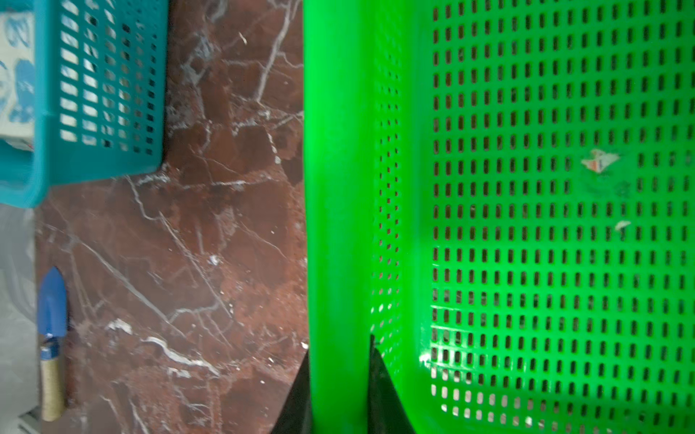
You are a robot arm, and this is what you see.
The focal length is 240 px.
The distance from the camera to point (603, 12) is 0.137 m.
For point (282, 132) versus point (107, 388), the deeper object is point (107, 388).
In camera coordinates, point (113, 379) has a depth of 0.332 m.
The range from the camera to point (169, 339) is 0.287 m.
